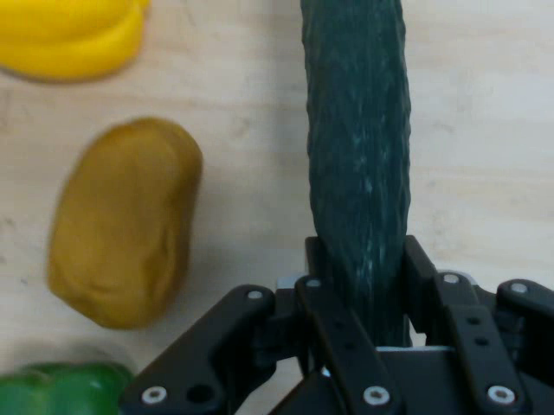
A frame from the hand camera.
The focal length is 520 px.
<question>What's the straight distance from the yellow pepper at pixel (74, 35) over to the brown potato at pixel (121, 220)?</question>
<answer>roughly 8.8 centimetres</answer>
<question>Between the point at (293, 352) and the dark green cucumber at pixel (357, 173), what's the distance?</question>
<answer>roughly 6.1 centimetres</answer>
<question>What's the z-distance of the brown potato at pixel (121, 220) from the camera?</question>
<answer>roughly 21.8 centimetres</answer>
